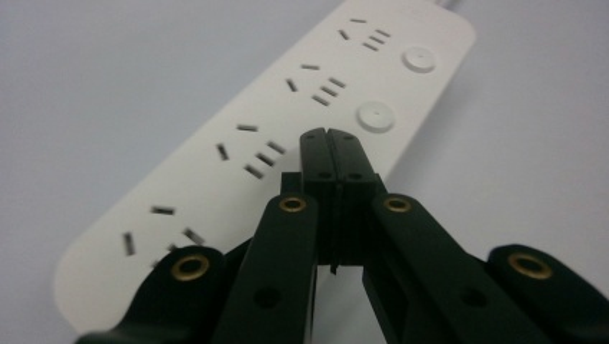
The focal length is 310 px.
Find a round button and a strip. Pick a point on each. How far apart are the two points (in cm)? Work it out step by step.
Round button: at (375, 113), depth ≈ 12.4 cm
Strip: at (237, 144), depth ≈ 11.6 cm
Difference in the image plane ≈ 5.5 cm
Depth difference = 12.4 - 11.6 = 0.8 cm
Distance = √(difference in the image plane² + depth difference²) = √(5.5² + 0.8²) = 5.6 cm
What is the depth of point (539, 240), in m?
0.14
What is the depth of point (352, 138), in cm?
10.2
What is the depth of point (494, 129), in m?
0.17
